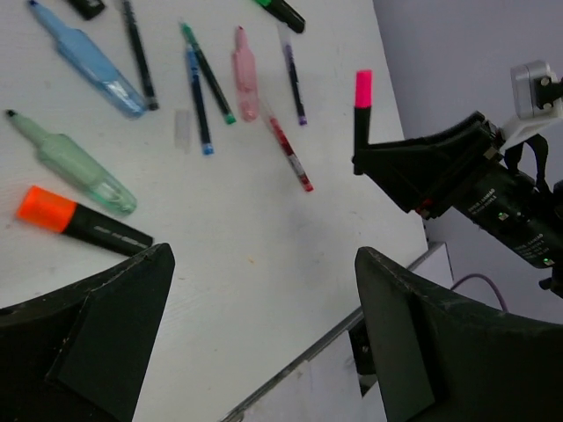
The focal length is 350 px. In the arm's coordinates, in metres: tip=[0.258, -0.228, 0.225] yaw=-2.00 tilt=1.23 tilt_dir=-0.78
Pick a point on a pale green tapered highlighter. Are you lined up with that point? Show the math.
Pale green tapered highlighter: pixel (59, 153)
Where the gripper would land if it went straight down: (101, 268)
Gap right in the picture ≈ -0.045 m
Gap up in the picture ≈ 0.087 m
Picture right, in the arm's axes = (cos(yaw), sin(yaw)) = (cos(-2.00), sin(-2.00)) = (-0.416, -0.909)
Picture up, in the arm's axes = (-sin(yaw), cos(yaw)) = (0.909, -0.416)
Move = gap right × picture right + gap up × picture up = -0.045 × (-0.416, -0.909) + 0.087 × (0.909, -0.416) = (0.098, 0.005) m
Target = tip + move = (0.258, -0.228) + (0.098, 0.005) = (0.356, -0.223) m
Distance to move = √(0.098² + 0.005²) = 0.098 m
Lined up (within 0.02 m)? 0.098 ≥ 0.02, so no
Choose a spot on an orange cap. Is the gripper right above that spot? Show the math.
Orange cap: pixel (44, 208)
Where the gripper would land if it went straight down: (101, 268)
Gap right in the picture ≈ -0.050 m
Gap up in the picture ≈ 0.041 m
Picture right, in the arm's axes = (cos(yaw), sin(yaw)) = (cos(-2.00), sin(-2.00)) = (-0.416, -0.909)
Picture up, in the arm's axes = (-sin(yaw), cos(yaw)) = (0.909, -0.416)
Move = gap right × picture right + gap up × picture up = -0.050 × (-0.416, -0.909) + 0.041 × (0.909, -0.416) = (0.058, 0.028) m
Target = tip + move = (0.258, -0.228) + (0.058, 0.028) = (0.316, -0.200) m
Distance to move = √(0.058² + 0.028²) = 0.064 m
Lined up (within 0.02 m)? 0.064 ≥ 0.02, so no
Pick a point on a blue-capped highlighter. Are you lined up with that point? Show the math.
Blue-capped highlighter: pixel (75, 46)
Where the gripper would land if it went straight down: (101, 268)
Gap right in the picture ≈ -0.046 m
Gap up in the picture ≈ 0.180 m
Picture right, in the arm's axes = (cos(yaw), sin(yaw)) = (cos(-2.00), sin(-2.00)) = (-0.416, -0.909)
Picture up, in the arm's axes = (-sin(yaw), cos(yaw)) = (0.909, -0.416)
Move = gap right × picture right + gap up × picture up = -0.046 × (-0.416, -0.909) + 0.180 × (0.909, -0.416) = (0.183, -0.033) m
Target = tip + move = (0.258, -0.228) + (0.183, -0.033) = (0.441, -0.261) m
Distance to move = √(0.183² + (-0.033)²) = 0.186 m
Lined up (within 0.02 m)? 0.186 ≥ 0.02, so no
